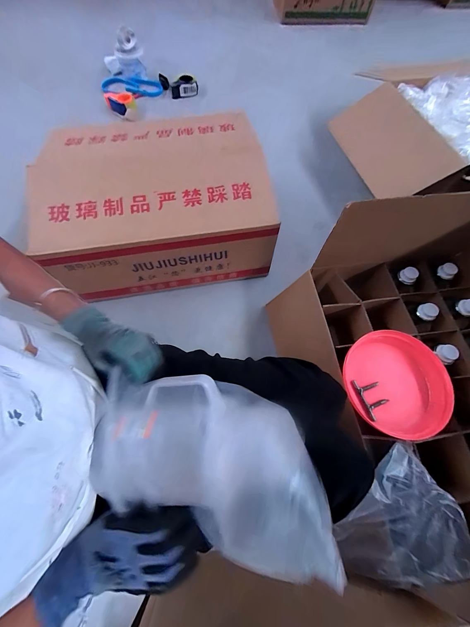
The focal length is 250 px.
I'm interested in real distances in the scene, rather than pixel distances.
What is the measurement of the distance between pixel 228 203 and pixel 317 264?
0.305m

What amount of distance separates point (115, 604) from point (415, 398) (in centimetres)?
82.1

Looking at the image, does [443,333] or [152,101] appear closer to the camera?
[443,333]

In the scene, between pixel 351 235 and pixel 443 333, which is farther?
pixel 443 333

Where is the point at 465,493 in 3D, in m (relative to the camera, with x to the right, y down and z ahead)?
(0.485, 0.379, 0.521)

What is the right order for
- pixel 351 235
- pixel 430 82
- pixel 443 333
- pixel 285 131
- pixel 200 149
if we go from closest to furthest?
1. pixel 351 235
2. pixel 443 333
3. pixel 200 149
4. pixel 430 82
5. pixel 285 131

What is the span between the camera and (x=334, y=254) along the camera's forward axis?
2.144ft

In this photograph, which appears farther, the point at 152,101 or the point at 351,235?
the point at 152,101

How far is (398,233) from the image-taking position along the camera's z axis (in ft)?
1.996

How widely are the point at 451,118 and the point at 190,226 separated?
112.6cm

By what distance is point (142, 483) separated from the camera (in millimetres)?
274

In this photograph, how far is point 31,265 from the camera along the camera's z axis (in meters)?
0.360

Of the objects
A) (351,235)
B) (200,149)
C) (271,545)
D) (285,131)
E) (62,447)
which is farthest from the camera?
(285,131)

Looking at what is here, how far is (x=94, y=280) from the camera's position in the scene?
76.5 centimetres

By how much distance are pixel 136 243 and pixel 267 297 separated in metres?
0.456

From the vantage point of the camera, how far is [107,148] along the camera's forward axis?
814 mm

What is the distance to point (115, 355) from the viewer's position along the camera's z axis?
1.083 ft

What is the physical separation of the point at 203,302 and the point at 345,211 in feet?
1.754

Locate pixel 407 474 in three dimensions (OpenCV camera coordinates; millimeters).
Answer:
(338, 315, 485)

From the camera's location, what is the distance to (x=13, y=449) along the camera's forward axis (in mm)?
197

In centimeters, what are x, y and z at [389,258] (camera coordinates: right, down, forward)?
(44.5, -15.8, 71.6)

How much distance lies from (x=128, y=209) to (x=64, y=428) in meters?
0.609

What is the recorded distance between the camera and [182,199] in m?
0.715
